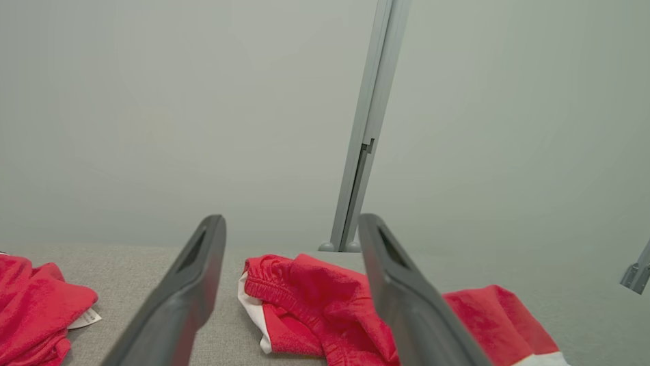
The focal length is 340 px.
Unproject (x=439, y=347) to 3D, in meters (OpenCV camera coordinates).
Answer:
(0.021, 0.030, 0.064)

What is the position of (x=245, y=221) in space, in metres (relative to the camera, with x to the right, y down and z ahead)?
(-0.178, 0.086, 0.734)

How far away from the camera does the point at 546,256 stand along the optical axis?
39.19 inches

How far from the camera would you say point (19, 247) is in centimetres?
39.3

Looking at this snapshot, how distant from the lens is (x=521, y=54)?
0.767 m

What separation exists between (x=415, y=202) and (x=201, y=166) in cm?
50.6

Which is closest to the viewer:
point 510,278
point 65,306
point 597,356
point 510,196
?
point 65,306

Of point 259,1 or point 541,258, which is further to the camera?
point 541,258

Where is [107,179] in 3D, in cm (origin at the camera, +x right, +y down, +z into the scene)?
(-42.4, -0.6, 61.9)

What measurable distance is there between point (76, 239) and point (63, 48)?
0.367 meters

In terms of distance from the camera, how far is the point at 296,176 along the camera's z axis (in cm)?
73.1

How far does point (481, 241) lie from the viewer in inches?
36.62

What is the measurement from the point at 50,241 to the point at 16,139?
21.0 cm

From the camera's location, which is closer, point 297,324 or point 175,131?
point 297,324

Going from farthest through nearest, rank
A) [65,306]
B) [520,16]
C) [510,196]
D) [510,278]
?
[510,196]
[520,16]
[510,278]
[65,306]

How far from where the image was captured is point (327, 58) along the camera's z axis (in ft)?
2.174

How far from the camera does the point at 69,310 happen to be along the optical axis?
10.15 inches

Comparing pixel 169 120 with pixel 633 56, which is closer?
pixel 169 120

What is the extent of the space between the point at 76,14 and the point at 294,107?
16.16 inches

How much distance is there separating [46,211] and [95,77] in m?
0.284

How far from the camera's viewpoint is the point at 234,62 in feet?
2.017

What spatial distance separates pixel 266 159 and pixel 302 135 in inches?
3.53

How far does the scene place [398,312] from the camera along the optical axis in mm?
76
